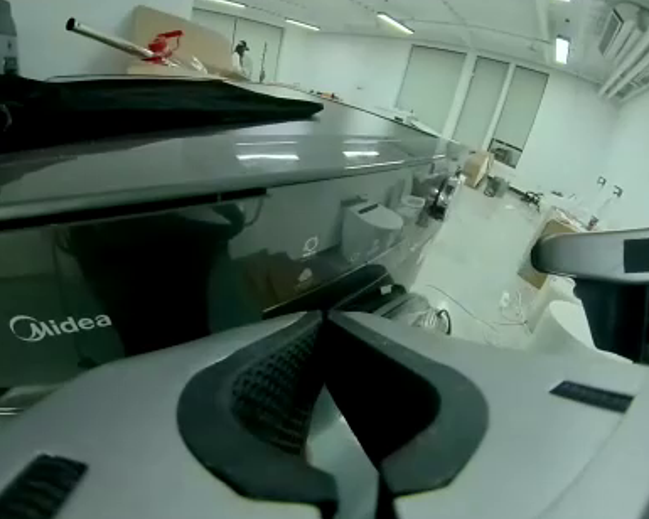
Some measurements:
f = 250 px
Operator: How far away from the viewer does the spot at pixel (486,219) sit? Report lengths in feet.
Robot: 11.8 ft.
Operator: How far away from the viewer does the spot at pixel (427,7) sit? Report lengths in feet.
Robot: 10.4 ft.
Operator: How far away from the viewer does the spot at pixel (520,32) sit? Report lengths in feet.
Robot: 9.0 ft.
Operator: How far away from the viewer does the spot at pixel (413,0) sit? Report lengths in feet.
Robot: 10.0 ft.
